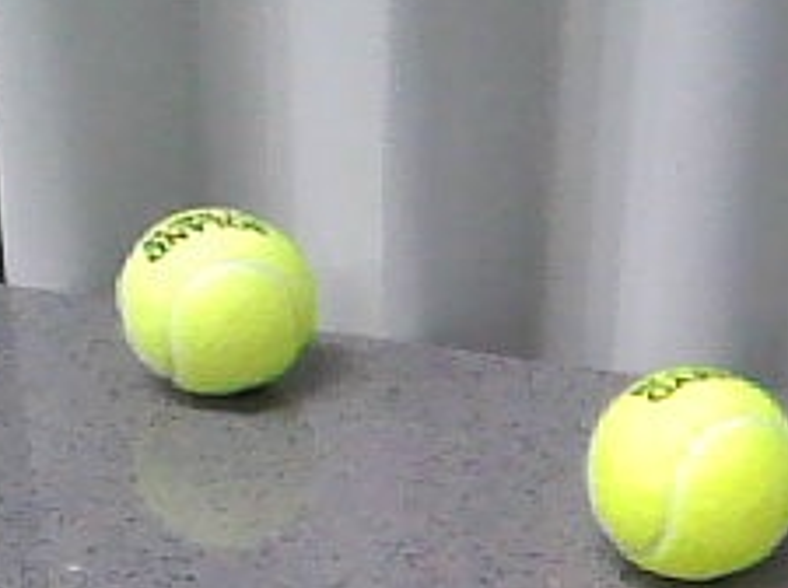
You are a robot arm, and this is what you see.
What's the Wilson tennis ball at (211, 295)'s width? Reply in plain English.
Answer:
68 millimeters or so.
